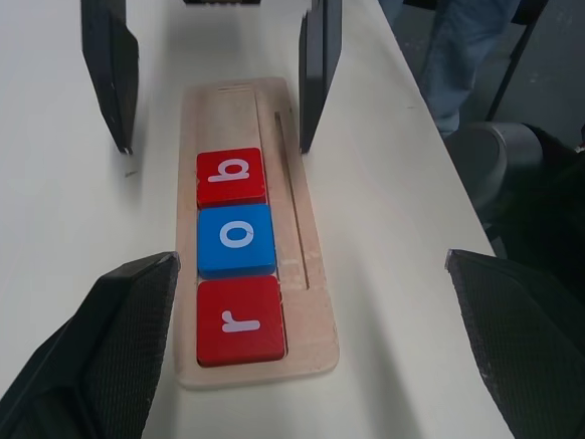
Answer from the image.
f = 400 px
line length the pale wooden tray at 308,286 to the point at 266,245: 22 mm
